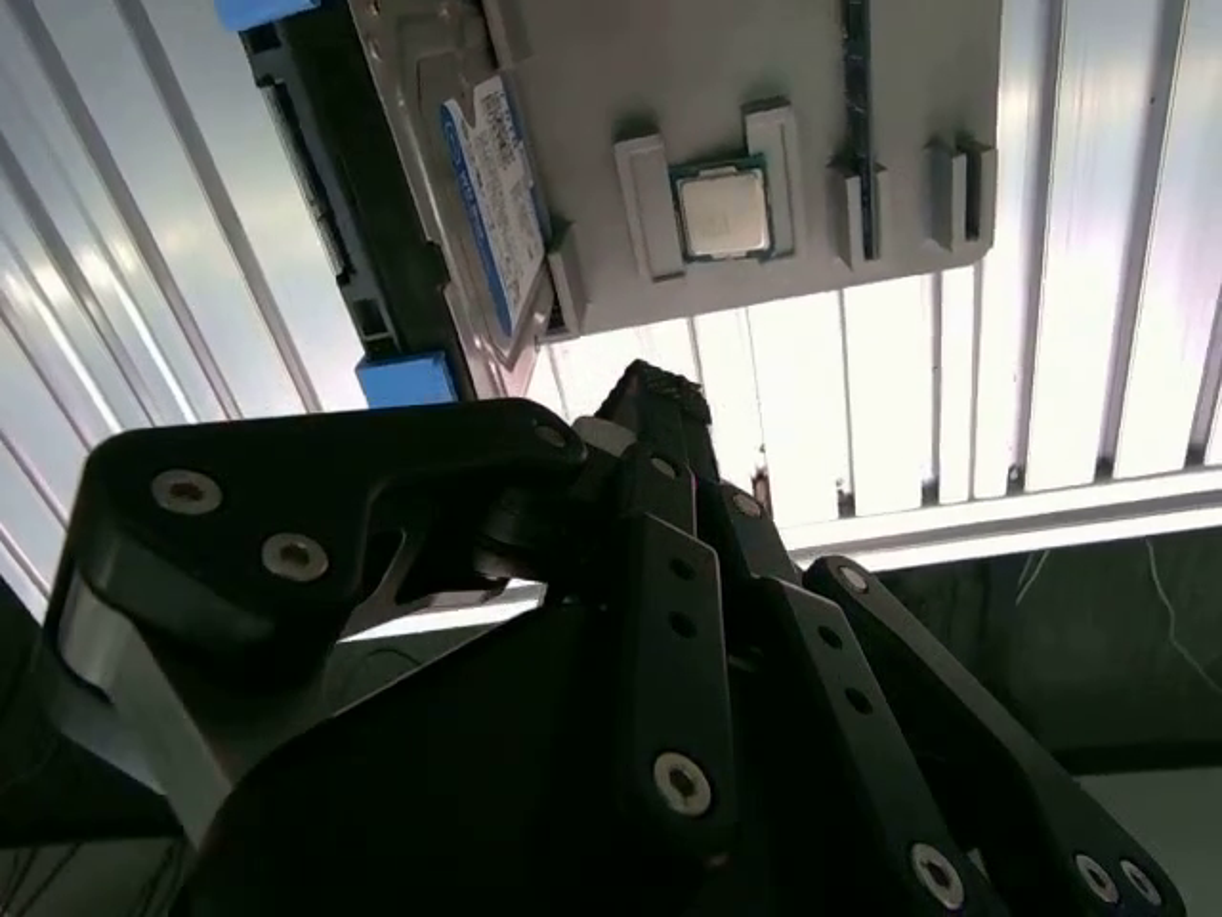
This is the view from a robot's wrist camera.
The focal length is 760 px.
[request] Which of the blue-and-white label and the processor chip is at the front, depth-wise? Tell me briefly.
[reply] The blue-and-white label is closer to the camera.
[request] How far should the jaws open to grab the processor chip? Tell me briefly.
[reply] That'd be about 0.032m.
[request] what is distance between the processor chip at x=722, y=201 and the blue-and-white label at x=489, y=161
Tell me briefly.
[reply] Close to 0.104m.
